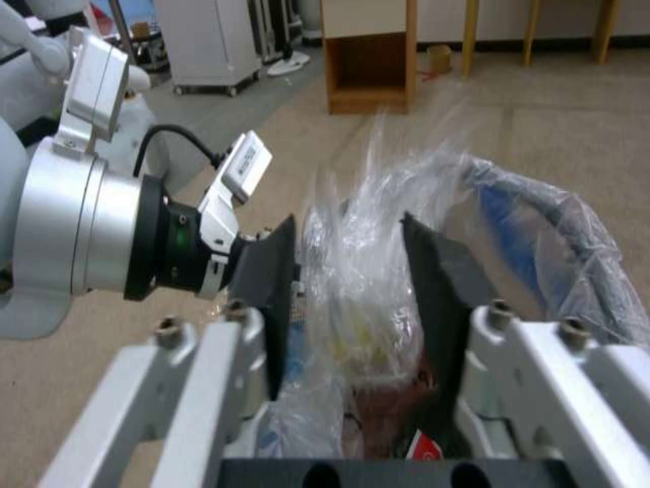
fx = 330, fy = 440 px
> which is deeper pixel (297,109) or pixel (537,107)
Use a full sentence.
Given pixel (297,109) and pixel (537,107), the farther one from the lens is pixel (297,109).
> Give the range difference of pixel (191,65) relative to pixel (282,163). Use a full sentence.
Measured from the camera, pixel (191,65) sits behind pixel (282,163) by 72 centimeters.
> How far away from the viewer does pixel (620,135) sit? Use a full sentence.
The distance between the lens and pixel (620,135) is 118 centimeters.
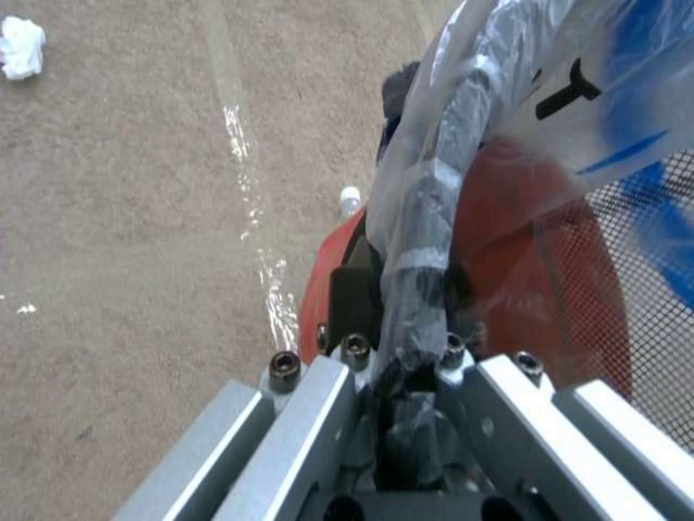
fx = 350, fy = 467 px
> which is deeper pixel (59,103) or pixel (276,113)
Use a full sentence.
Given pixel (59,103) and pixel (276,113), the farther one from the lens is pixel (276,113).
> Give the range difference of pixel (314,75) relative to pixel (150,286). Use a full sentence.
Measured from the camera, pixel (314,75) sits behind pixel (150,286) by 24 centimeters.
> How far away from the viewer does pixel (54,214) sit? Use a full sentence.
The distance between the lens and pixel (54,214) is 40 centimeters.
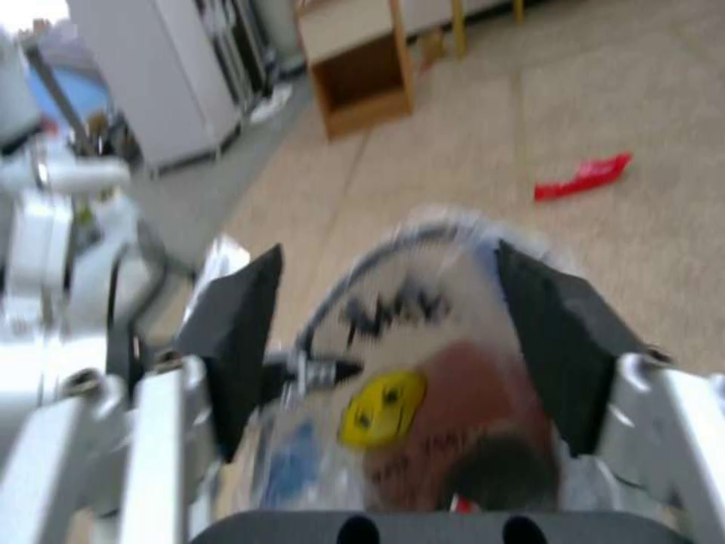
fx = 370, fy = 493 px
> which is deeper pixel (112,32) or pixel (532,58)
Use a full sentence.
Given pixel (112,32) and pixel (532,58), the farther one from the lens is pixel (112,32).
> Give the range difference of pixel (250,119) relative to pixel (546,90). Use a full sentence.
Measured from the camera, pixel (250,119) sits behind pixel (546,90) by 107 centimeters.
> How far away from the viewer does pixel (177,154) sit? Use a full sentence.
The distance between the lens and pixel (177,154) is 213 centimeters.
